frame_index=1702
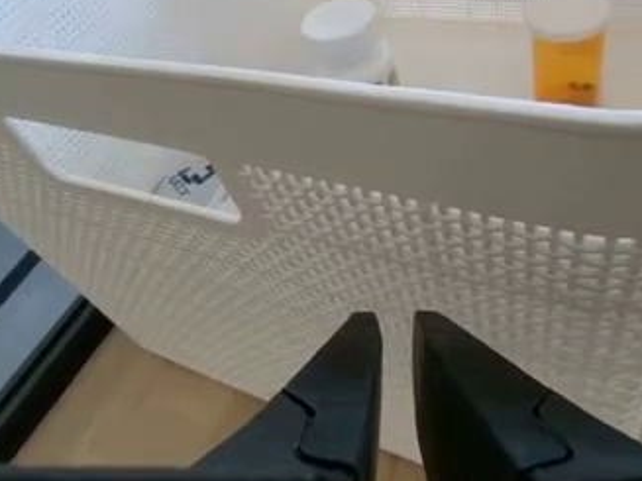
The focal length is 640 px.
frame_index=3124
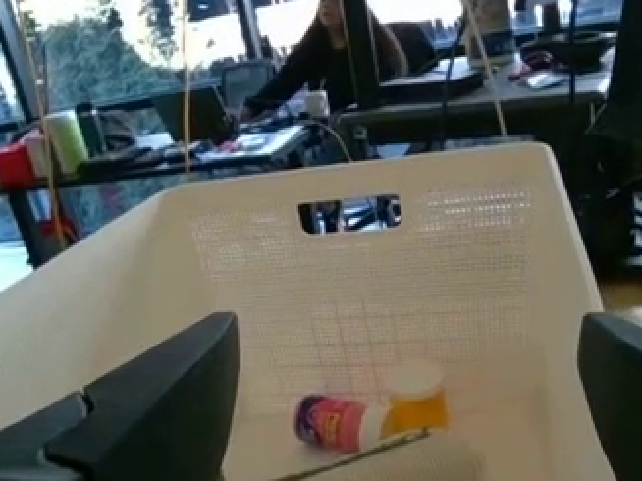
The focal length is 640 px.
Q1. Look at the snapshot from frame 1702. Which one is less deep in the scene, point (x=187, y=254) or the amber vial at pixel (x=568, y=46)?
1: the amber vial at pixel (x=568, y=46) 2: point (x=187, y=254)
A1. 2

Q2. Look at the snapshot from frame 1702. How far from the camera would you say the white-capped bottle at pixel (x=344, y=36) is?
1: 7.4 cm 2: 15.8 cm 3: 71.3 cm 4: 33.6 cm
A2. 4

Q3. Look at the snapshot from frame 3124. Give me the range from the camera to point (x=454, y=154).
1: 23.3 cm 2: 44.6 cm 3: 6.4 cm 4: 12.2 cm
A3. 2

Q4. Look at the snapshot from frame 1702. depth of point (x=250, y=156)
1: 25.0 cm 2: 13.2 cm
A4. 2

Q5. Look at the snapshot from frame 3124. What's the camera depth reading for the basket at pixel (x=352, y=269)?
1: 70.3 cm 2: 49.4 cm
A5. 2

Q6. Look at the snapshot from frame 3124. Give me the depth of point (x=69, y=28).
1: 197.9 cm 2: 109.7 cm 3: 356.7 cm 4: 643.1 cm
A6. 3

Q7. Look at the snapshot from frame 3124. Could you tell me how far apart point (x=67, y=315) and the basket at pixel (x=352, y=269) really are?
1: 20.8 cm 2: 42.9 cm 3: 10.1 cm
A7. 1

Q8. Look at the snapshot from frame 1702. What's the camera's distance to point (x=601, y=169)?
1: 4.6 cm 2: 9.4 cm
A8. 2

